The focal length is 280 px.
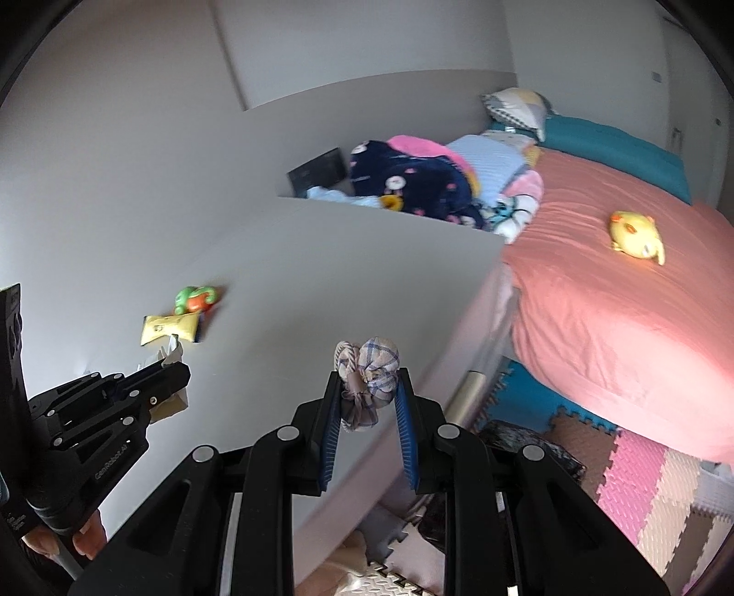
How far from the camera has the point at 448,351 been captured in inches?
9.59

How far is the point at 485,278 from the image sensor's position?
10.85 inches

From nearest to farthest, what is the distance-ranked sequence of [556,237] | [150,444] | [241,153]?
[150,444], [241,153], [556,237]

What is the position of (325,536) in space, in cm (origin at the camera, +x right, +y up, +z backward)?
(-4.1, -21.4, -20.0)

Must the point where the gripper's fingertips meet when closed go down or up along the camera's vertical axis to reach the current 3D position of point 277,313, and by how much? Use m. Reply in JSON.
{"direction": "up", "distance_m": 0.032}

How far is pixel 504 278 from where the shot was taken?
0.62 m

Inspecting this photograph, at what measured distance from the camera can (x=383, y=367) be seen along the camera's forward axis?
0.373 feet

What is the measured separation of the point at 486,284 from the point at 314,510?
0.26m

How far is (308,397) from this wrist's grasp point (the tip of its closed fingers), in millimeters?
114

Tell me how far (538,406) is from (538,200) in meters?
0.71

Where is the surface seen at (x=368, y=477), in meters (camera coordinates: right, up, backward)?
(0.000, -0.142, -0.208)

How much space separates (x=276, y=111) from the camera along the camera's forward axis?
47.2 cm

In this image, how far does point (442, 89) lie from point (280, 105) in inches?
31.59

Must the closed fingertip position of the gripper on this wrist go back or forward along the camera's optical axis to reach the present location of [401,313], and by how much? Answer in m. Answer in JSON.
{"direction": "forward", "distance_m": 0.137}

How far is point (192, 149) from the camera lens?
1.247 feet

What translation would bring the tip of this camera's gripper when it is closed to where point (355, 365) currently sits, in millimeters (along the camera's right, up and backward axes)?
(-7, 14, 17)

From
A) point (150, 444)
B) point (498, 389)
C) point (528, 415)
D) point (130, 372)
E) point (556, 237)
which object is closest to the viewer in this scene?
point (150, 444)

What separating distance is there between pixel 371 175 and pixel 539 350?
25.93 inches

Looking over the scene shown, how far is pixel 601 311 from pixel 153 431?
879 mm

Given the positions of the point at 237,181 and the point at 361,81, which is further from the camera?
the point at 361,81

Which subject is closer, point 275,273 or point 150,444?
point 150,444

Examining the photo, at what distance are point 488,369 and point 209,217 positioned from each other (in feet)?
2.22

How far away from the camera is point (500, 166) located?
2.473 ft

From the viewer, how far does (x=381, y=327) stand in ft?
0.85

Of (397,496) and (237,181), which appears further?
(397,496)

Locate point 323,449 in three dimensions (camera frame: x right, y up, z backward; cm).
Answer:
(-1.3, -4.1, -7.4)

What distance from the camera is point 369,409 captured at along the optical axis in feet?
0.37
